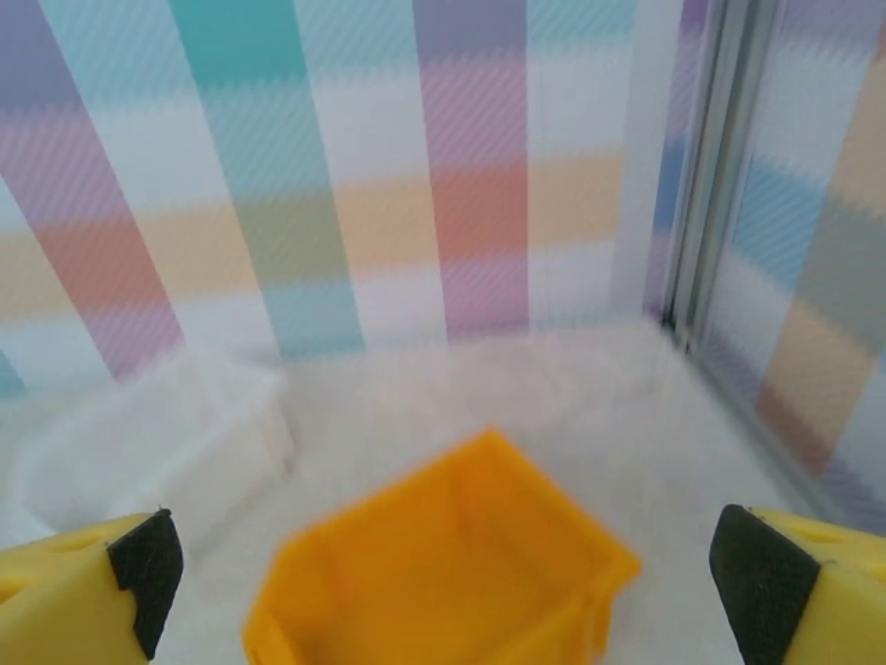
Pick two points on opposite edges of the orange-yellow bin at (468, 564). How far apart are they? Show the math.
Physical span: about 17.4 cm
Opposite edges: (283, 547), (625, 547)
Span in the image = 625 - 283 = 342 px
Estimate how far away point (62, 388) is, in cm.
55.2
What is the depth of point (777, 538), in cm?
7.6
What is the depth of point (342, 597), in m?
0.320
